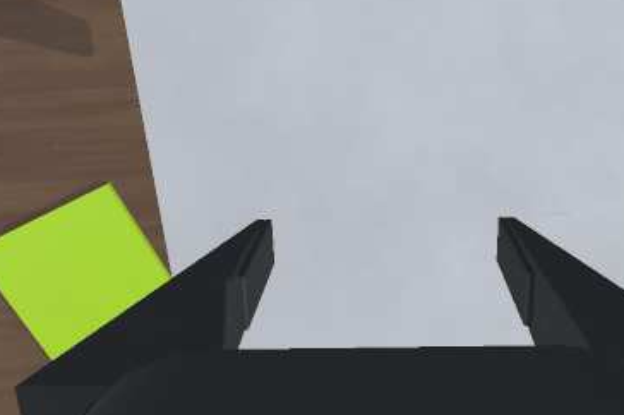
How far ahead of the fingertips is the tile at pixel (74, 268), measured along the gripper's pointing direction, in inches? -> 3.7 in.
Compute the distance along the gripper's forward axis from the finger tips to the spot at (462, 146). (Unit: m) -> 0.098 m.
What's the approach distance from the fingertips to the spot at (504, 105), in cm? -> 9.8 cm.
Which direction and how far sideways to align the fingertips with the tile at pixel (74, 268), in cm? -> Left 14.9 cm.
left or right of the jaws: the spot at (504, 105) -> Right.
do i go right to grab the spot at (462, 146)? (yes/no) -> Yes.
